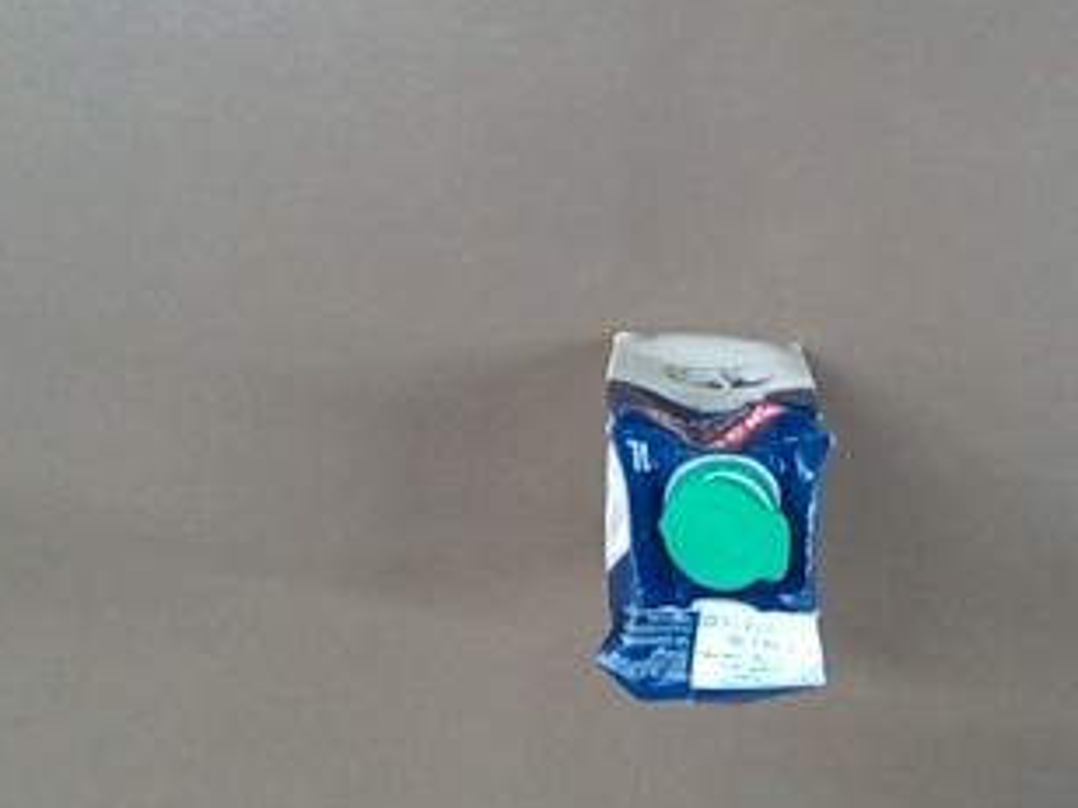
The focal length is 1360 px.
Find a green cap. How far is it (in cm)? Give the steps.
Location: (726, 533)
Endpoints: (724, 456), (724, 589)
Size in the image = 589 - 456 = 133 px
Actual size ≈ 3.5 cm
Depth = focal length · actual size / size in the image = 1360 · 3.5 / 133 = 35.8 cm
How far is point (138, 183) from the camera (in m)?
0.545
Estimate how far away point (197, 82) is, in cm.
53.8
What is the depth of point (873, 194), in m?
0.530
